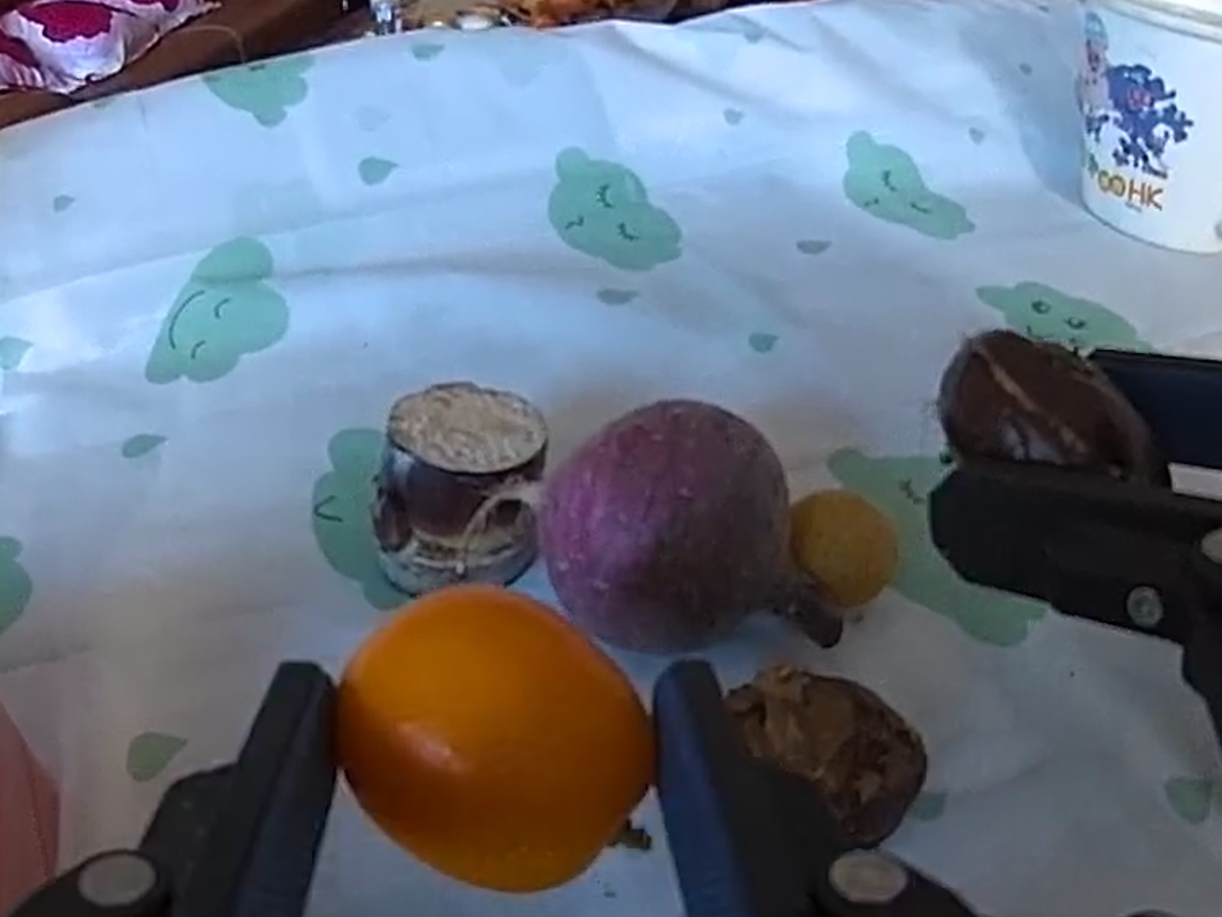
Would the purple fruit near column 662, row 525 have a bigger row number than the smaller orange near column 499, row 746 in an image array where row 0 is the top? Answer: no
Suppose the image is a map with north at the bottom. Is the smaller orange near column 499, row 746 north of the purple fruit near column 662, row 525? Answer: yes
